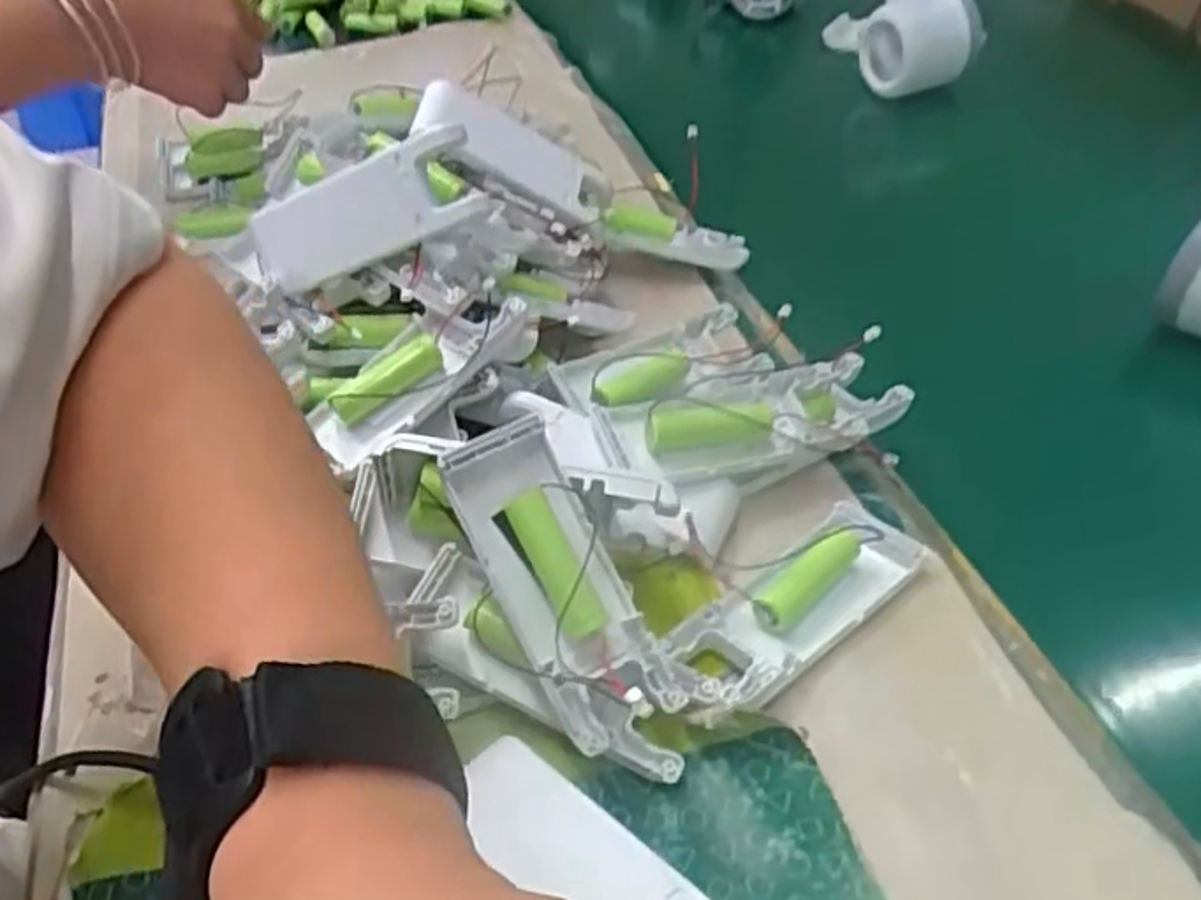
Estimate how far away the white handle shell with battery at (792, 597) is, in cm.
35.0
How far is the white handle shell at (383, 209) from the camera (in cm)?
42.4
